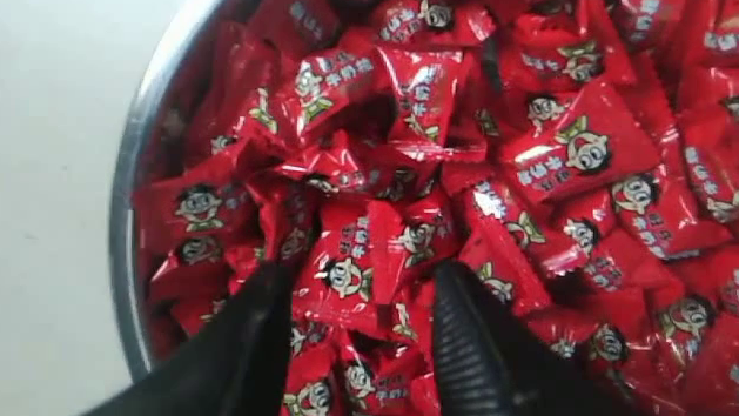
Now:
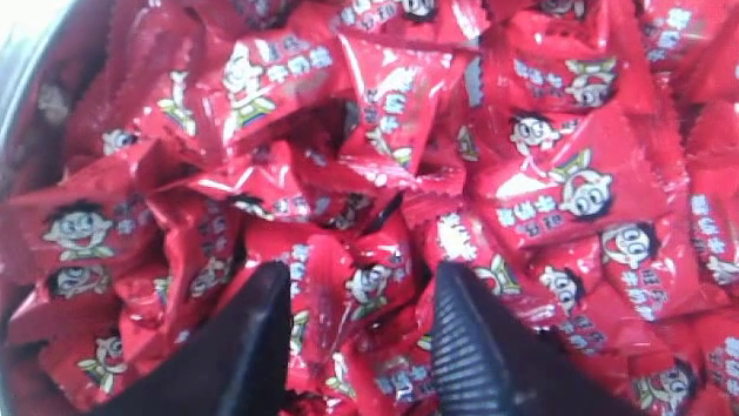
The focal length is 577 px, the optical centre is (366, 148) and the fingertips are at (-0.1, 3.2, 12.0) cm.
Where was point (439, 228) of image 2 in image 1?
[475, 194]
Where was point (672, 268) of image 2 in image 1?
[675, 211]
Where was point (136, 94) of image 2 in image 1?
[233, 107]
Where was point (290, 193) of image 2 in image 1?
[350, 169]
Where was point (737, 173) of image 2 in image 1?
[717, 125]
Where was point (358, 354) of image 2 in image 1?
[415, 301]
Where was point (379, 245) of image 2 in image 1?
[425, 209]
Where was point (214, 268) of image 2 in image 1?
[297, 236]
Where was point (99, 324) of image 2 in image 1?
[213, 289]
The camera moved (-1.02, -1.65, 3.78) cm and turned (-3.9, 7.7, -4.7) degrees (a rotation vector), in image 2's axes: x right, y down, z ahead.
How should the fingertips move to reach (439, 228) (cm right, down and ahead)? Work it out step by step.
Match in image 1: (475, 194)
Lens distortion: small
With the camera's turn undone = (475, 194) rotated by (3.9, -7.7, 4.7) degrees = (394, 160)
Shift in y = 160 - 228 = -68 px
Pixels from centre = 160 - 148 = 12 px
Depth = (focal length * move down - pixels from centre * move ahead) / shift = (577 * (-1.65) - 12 * 3.78) / (-68) = (-952.05 - 45.36) / (-68) = -997.41 / (-68) = 14.7 cm
Right of the camera = (x - centre x) * depth / focal length = (439 - 366) * 14.7 / 577 = 1.9 cm
Down from the camera = (y - centre y) * depth / focal length = (228 - 148) * 14.7 / 577 = 2.0 cm
From the fingertips = (right, down, depth) - fingertips = (1.9, 2.0, 14.7) - (-0.1, 3.2, 12.0) = (2.0, -1.2, 2.7) cm
Would closing now pinch that exact spot? no
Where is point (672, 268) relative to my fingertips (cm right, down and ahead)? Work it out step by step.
Match in image 1: (675, 211)
Lens distortion: small
With the camera's turn undone = (675, 211) rotated by (3.9, -7.7, 4.7) degrees = (576, 189)
Shift in x = 576 - 672 = -96 px
Pixels from centre = 576 - 366 = 210 px
Depth = (focal length * move right - pixels from centre * move ahead) / shift = (577 * (-1.02) - 210 * 3.78) / (-96) = (-588.54 - 793.8) / (-96) = -1382.34 / (-96) = 14.4 cm
Right of the camera = (x - centre x) * depth / focal length = (672 - 366) * 14.4 / 577 = 7.6 cm
Down from the camera = (y - centre y) * depth / focal length = (268 - 148) * 14.4 / 577 = 3.0 cm
From the fingertips = (right, down, depth) - fingertips = (7.6, 3.0, 14.4) - (-0.1, 3.2, 12.0) = (7.7, -0.2, 2.4) cm
Would closing now pinch that exact spot? no
